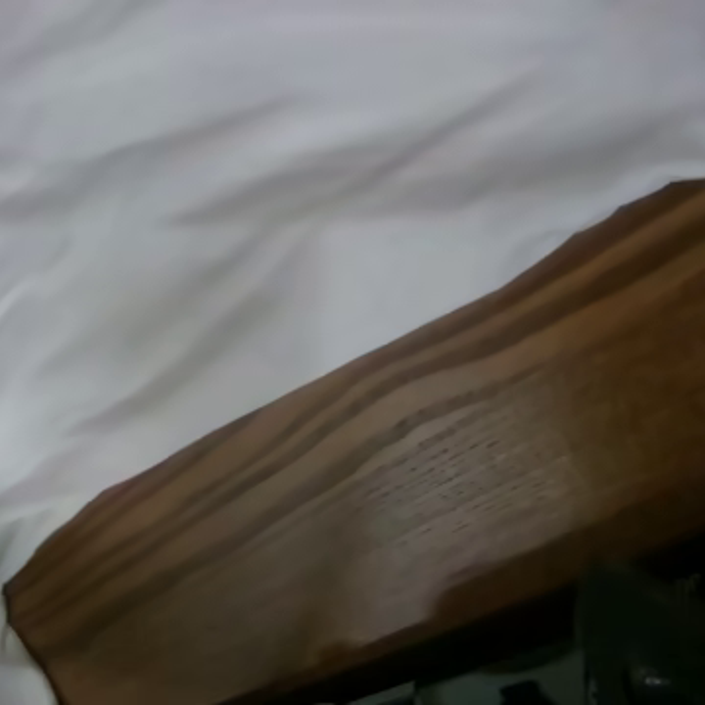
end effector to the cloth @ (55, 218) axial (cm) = 15.5
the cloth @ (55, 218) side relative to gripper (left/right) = left
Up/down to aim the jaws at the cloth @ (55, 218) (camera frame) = up
